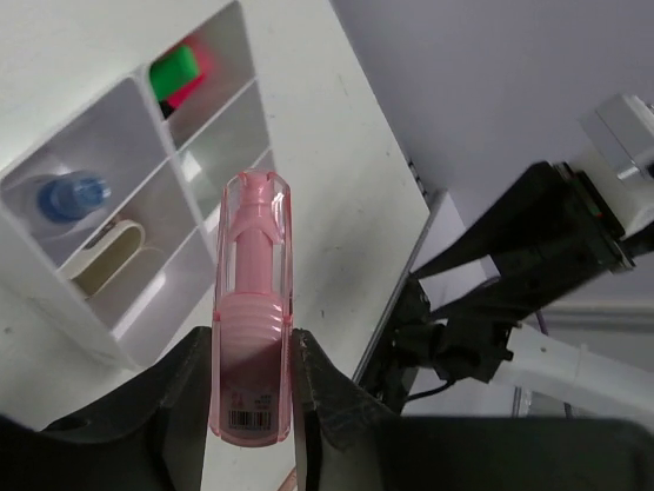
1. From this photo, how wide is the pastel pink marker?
25mm
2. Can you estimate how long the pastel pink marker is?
85mm
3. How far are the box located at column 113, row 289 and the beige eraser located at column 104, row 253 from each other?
25mm
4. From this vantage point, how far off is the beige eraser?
313mm
